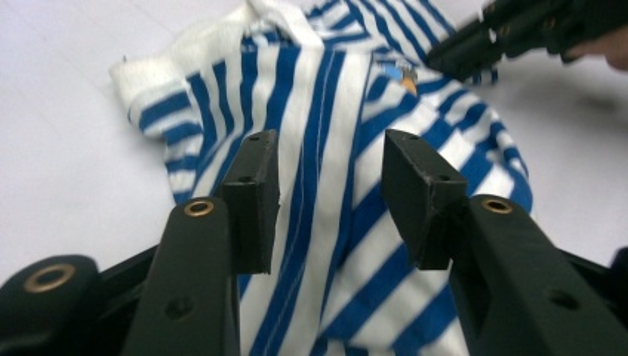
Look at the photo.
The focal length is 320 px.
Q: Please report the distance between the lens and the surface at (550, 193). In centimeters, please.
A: about 18.7 centimeters
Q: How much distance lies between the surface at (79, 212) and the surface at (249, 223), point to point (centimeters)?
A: about 10.9 centimeters
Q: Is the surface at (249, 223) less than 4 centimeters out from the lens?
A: no
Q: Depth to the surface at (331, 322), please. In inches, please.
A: about 4.5 inches
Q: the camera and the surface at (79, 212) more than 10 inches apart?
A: no
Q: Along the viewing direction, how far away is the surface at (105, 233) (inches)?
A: about 5.5 inches
